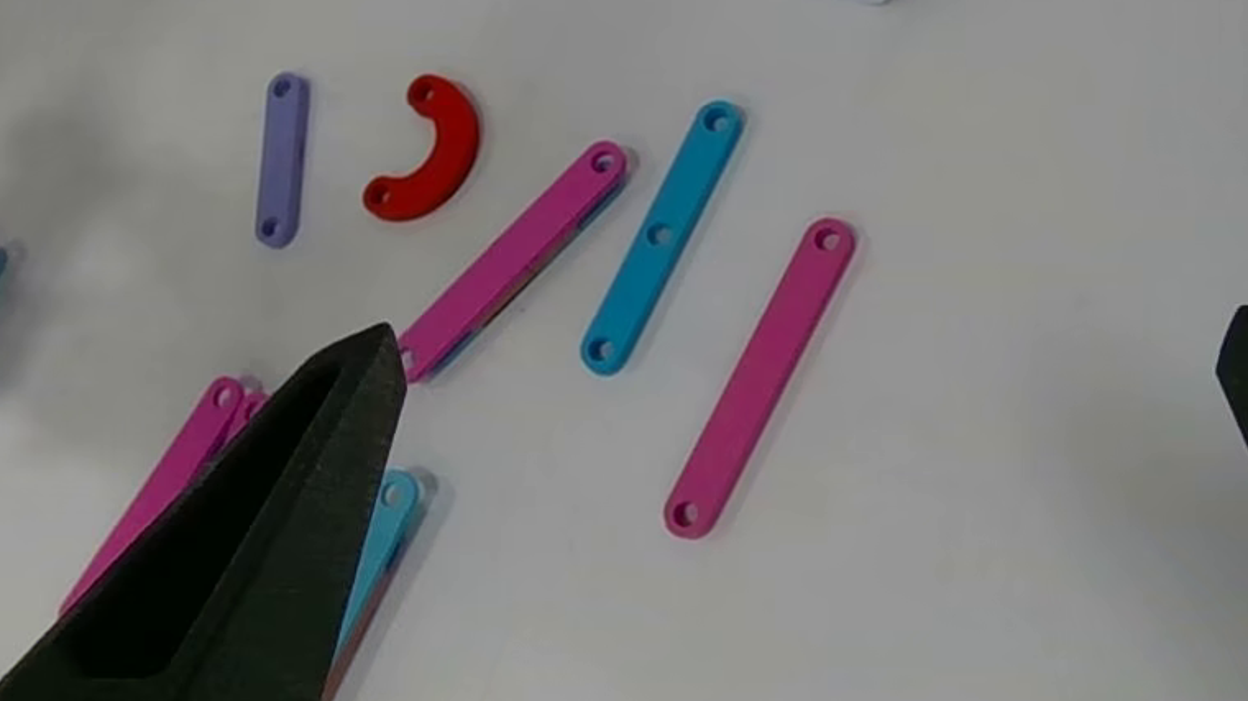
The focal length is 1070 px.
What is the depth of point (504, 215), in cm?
45.3
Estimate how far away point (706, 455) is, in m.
0.389
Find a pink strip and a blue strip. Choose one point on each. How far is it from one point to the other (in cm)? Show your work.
Pink strip: pixel (821, 260), depth ≈ 39.5 cm
Blue strip: pixel (718, 123), depth ≈ 43.1 cm
Gap across the image ≈ 7.1 cm
Depth gap = 43.1 - 39.5 = 3.6 cm
Distance = √(gap across the image² + depth gap²) = √(7.1² + 3.6²) = 8.0 cm
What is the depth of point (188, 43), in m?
0.544
